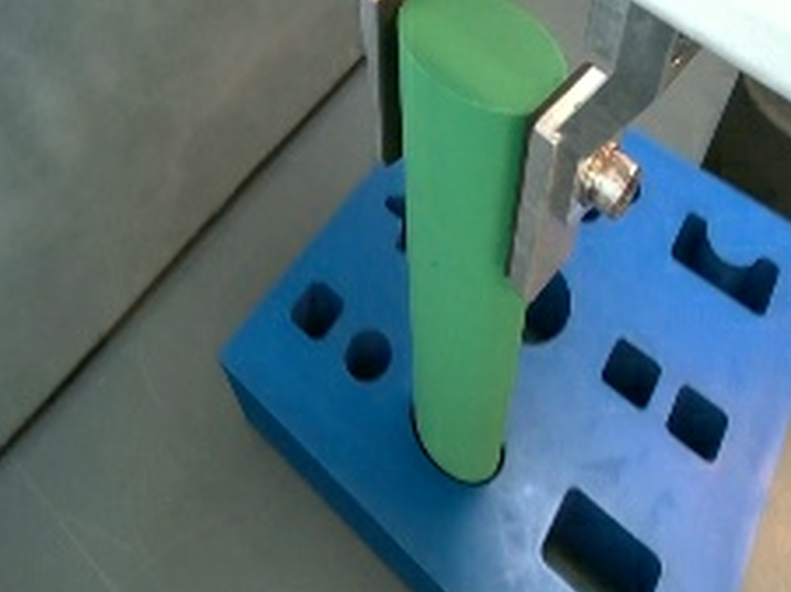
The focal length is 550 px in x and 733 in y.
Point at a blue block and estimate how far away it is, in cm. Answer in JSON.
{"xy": [596, 576], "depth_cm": 26.4}
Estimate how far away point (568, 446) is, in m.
0.240
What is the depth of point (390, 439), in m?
0.241
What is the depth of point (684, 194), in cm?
30.5
